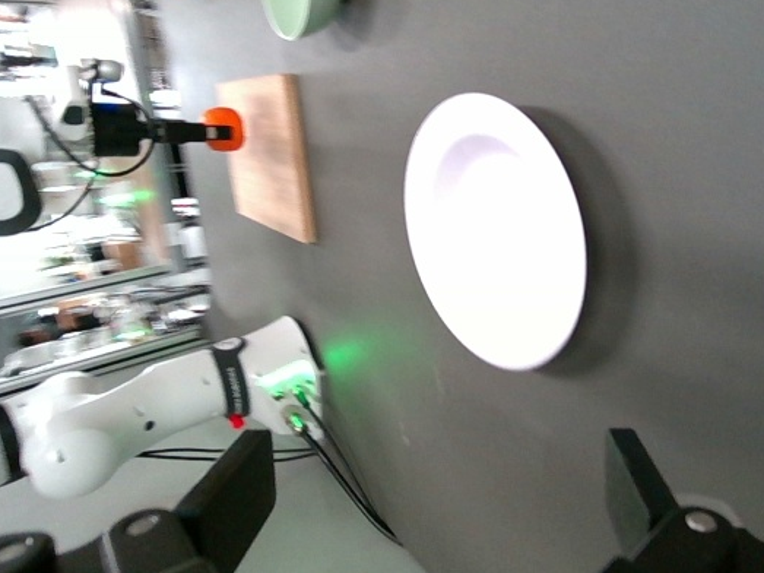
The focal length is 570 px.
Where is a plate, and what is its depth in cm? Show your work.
Location: (495, 231)
Opposite edges: (451, 98), (540, 365)
Span in the image = √((540 − 451)² + (365 − 98)²) = 281 px
Actual span ≈ 21.6 cm
Distance = focal length × actual span / span in the image = 570 × 21.6 / 281 = 43.8 cm
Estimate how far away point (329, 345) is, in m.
0.871
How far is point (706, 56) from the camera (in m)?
0.307
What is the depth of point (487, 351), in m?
0.479
